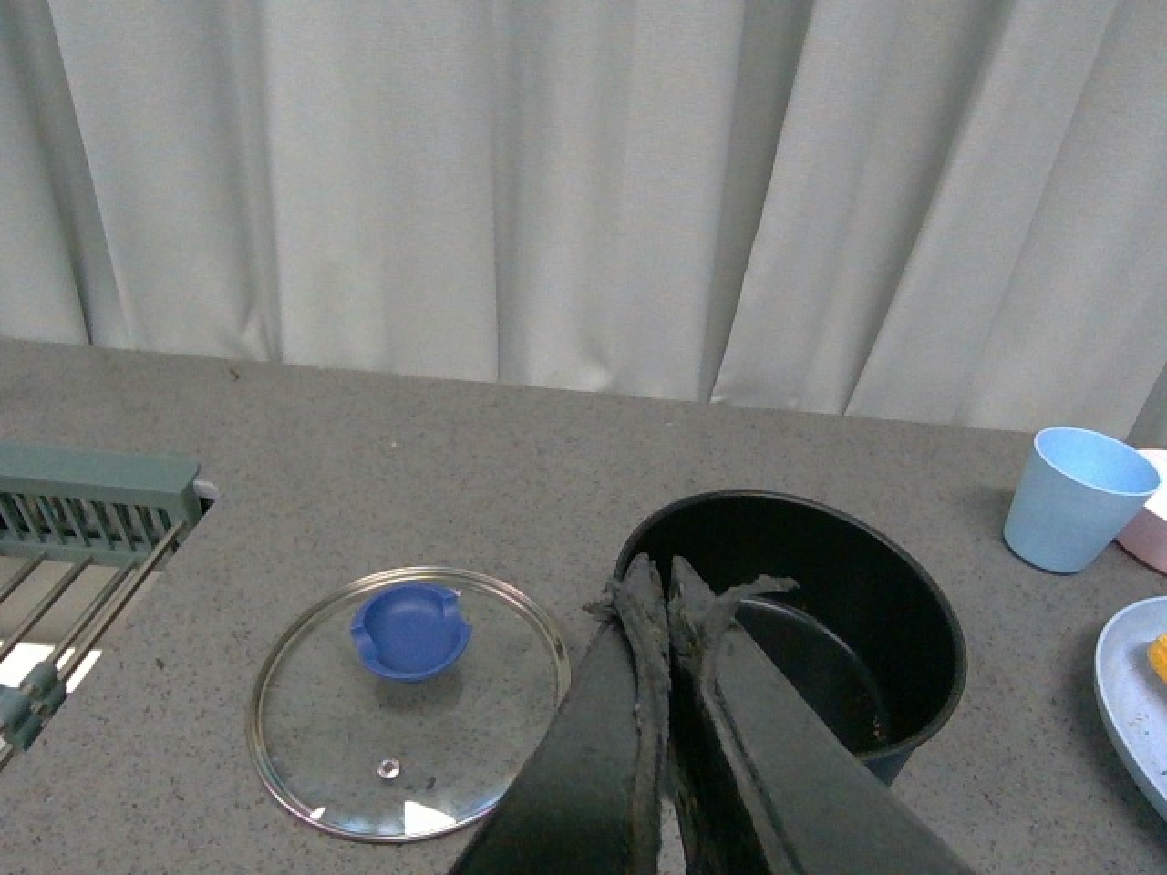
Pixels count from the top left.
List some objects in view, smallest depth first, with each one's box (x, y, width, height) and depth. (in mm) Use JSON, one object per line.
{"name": "glass pot lid", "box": [246, 567, 325, 275], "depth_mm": 364}
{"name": "black pot", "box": [616, 490, 350, 294], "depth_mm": 419}
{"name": "light blue plate", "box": [1094, 596, 73, 224], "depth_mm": 422}
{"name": "light blue cup", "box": [1003, 427, 157, 147], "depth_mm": 470}
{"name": "pink cup", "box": [1116, 448, 51, 126], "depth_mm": 518}
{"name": "green dish rack", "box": [0, 441, 202, 328], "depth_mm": 557}
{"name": "white curtain", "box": [0, 0, 1167, 445], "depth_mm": 574}

